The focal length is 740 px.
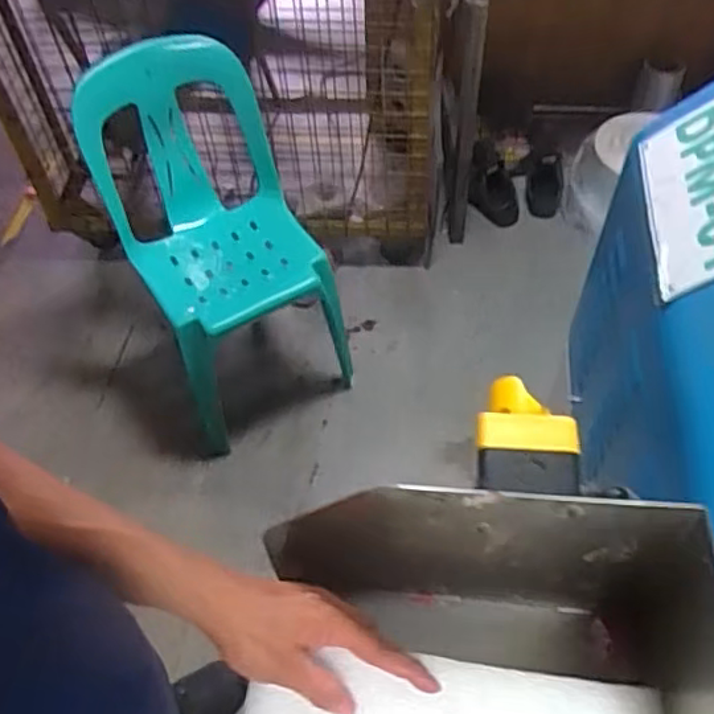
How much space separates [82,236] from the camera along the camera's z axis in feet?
7.26

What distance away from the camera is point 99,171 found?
1.77 meters

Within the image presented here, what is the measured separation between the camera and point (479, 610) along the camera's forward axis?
26.92 inches

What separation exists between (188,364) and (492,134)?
53.36 inches

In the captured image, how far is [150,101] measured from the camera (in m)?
1.66

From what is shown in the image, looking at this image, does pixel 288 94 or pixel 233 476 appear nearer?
pixel 233 476

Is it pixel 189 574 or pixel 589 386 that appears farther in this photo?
pixel 589 386

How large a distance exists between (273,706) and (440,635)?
18.8 centimetres

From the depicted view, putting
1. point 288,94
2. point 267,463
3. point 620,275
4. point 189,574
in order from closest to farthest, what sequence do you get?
1. point 189,574
2. point 620,275
3. point 267,463
4. point 288,94

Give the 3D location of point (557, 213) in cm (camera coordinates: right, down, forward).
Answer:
(61.6, -44.1, 227.8)

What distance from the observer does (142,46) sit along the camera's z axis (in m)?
1.60

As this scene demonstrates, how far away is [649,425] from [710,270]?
0.17 meters

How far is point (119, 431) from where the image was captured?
77.03 inches

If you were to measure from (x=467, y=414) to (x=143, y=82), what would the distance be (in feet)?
3.65

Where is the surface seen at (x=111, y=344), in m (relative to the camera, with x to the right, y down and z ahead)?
(-0.698, -0.036, 2.110)

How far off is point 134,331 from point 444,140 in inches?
40.73

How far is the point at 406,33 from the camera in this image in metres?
1.69

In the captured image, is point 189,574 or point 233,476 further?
point 233,476

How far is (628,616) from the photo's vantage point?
2.130 feet

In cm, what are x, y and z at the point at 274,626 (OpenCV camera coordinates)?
(-5.9, 19.3, 53.1)

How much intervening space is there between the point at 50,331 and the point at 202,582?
1.85 metres

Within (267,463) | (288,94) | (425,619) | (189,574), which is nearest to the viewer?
(189,574)

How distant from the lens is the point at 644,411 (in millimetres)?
770
